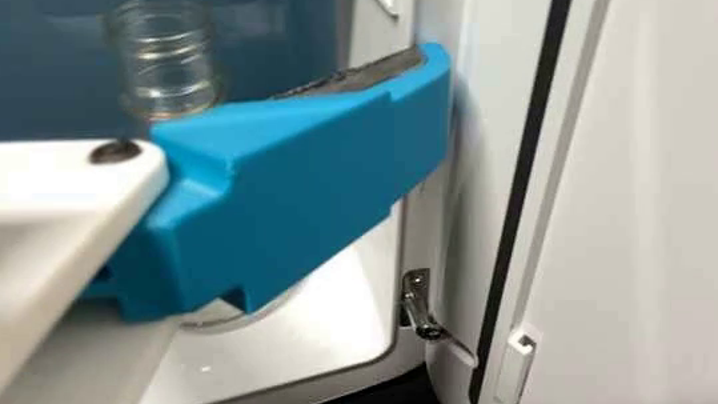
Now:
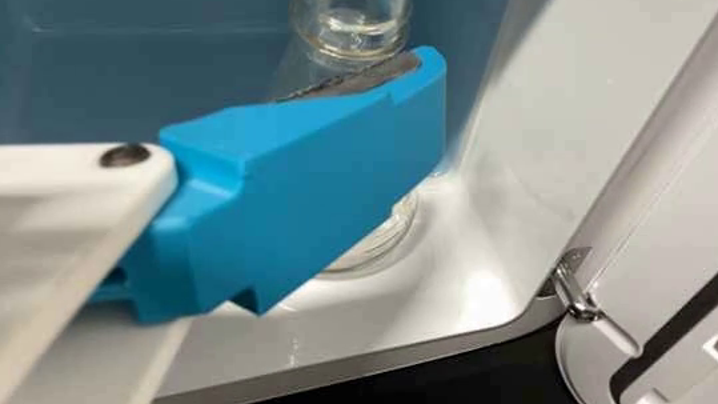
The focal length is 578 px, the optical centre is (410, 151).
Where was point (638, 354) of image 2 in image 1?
[476, 364]
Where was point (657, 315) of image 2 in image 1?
[475, 320]
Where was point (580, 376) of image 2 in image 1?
[450, 401]
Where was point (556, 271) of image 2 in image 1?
[404, 296]
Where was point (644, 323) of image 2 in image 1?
[470, 331]
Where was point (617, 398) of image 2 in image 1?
out of view
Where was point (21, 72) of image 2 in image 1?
out of view
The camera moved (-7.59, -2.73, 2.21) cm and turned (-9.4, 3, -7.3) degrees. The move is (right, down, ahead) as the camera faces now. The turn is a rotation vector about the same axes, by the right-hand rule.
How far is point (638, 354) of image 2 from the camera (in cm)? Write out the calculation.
Same point in image 1: (476, 364)
Lens distortion: small
With the camera's turn undone = (476, 364) rotated by (9.4, -3, 7.3) degrees = (423, 266)
Disparity in x = 423 − 638 = -215 px
Pixels from centre = 423 − 410 = 13 px
Depth = (focal length × move right − pixels from centre × move ahead) / disparity = (578 × (-7.59) − 13 × 2.21) / (-215) = (-4387.02 − 28.73) / (-215) = -4415.75 / (-215) = 20.5 cm
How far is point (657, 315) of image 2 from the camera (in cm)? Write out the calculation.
Same point in image 1: (475, 320)
Lens distortion: small
With the camera's turn undone = (475, 320) rotated by (9.4, -3, 7.3) degrees = (428, 225)
Disparity in x = 428 − 657 = -229 px
Pixels from centre = 428 − 410 = 18 px
Depth = (focal length × move right − pixels from centre × move ahead) / disparity = (578 × (-7.59) − 18 × 2.21) / (-229) = (-4387.02 − 39.78) / (-229) = -4426.8 / (-229) = 19.3 cm
